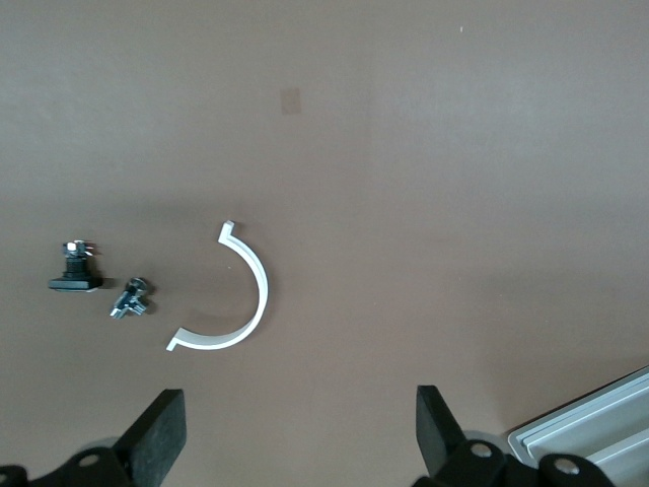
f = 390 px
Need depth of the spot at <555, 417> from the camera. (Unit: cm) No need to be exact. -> That's 57 centimetres.
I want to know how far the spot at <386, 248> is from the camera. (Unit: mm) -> 516 millimetres.
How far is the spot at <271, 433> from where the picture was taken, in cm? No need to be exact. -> Roughly 59 centimetres from the viewpoint.
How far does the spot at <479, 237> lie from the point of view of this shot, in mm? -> 514 millimetres or so.
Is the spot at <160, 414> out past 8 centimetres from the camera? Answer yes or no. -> Yes
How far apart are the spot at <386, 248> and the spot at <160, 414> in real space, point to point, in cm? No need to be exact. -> Just about 41 centimetres.
